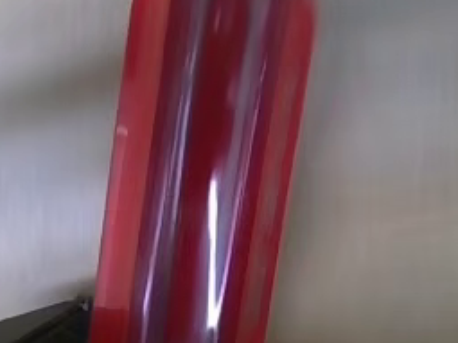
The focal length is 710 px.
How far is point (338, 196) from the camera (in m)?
0.102
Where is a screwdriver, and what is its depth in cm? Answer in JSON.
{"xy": [220, 33], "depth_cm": 8.4}
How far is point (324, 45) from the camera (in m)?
0.097
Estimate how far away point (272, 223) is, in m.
0.094
